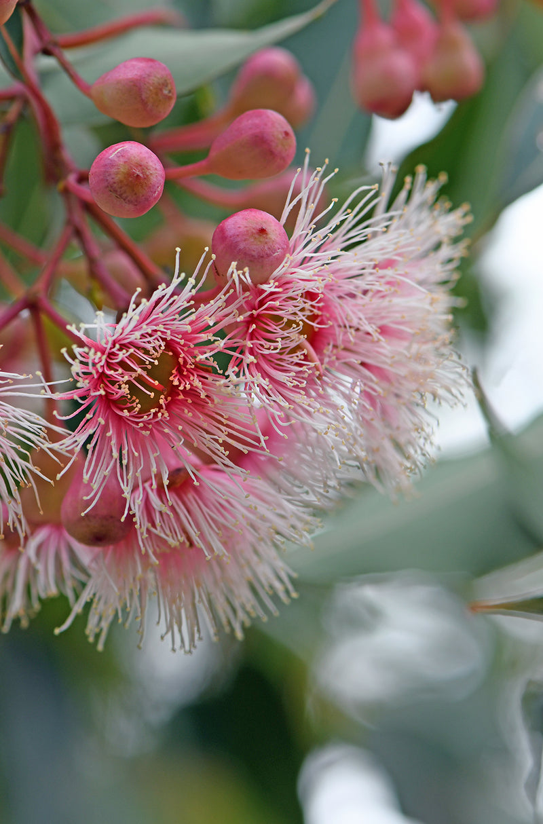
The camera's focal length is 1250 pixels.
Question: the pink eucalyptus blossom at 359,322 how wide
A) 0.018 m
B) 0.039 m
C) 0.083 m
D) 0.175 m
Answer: B

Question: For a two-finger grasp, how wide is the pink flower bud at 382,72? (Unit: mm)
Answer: 10 mm.

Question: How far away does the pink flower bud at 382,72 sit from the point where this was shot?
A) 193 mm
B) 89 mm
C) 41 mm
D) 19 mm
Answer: A

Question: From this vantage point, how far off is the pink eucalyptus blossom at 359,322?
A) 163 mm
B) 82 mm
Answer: A

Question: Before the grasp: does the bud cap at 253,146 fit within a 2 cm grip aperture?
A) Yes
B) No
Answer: A

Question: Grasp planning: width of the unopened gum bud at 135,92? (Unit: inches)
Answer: 0.3 in.

